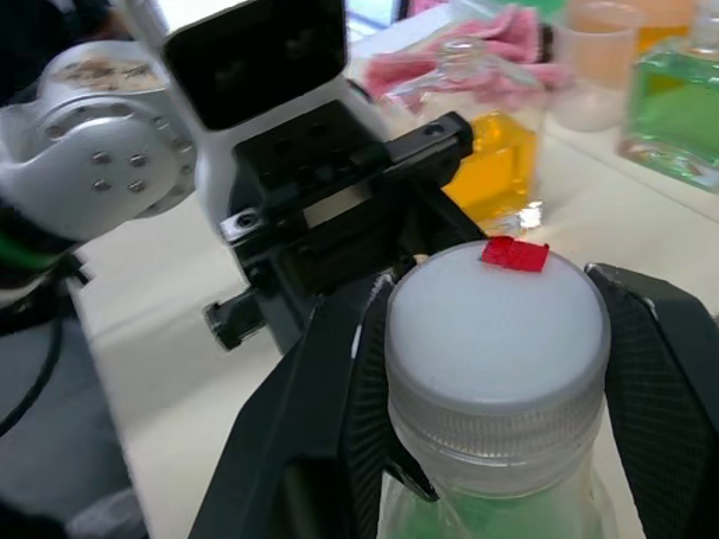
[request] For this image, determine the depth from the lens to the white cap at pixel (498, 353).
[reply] 8.0 cm
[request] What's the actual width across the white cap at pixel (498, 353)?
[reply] 3.3 cm
